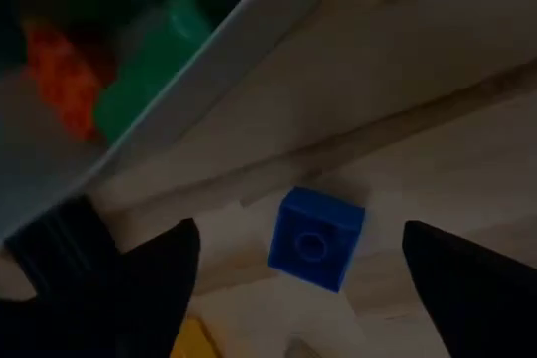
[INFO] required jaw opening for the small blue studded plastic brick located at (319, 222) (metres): 0.032
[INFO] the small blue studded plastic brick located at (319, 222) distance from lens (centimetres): 12.6
